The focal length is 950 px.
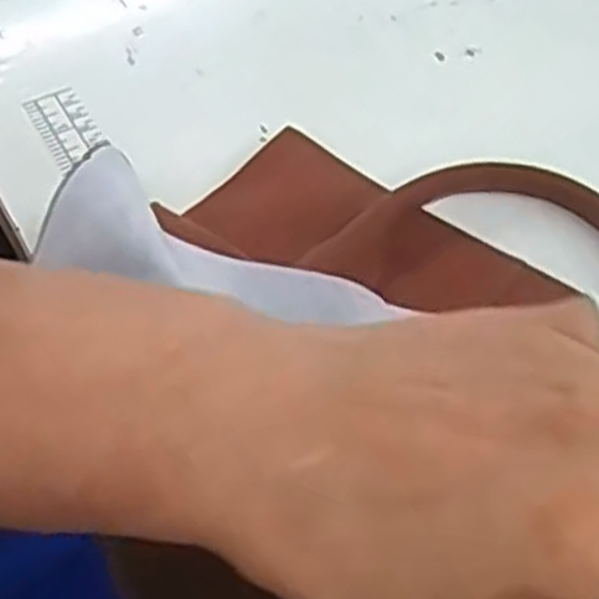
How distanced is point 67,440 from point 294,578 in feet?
0.19

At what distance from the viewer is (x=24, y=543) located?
0.67 metres

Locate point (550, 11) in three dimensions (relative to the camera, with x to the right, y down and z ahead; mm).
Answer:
(131, -149, 472)

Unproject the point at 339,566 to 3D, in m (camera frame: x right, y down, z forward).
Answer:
(0.009, 0.055, 0.210)

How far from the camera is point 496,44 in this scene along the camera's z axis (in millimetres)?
453

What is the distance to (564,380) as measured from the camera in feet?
0.72

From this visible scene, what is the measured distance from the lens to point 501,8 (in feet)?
1.55

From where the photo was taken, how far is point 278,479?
0.692 ft

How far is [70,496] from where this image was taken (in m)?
0.22

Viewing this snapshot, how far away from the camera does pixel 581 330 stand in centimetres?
23.7

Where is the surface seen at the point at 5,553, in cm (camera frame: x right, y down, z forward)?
(-19.0, 16.2, 66.2)

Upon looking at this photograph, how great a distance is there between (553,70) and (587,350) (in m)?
0.25

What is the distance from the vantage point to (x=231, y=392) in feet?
0.71

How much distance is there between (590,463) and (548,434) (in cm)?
1.0

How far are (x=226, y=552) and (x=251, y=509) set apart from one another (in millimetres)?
11

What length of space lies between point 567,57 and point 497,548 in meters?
0.31

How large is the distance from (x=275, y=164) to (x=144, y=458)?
19.5 centimetres

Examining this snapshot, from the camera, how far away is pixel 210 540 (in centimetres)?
21.3
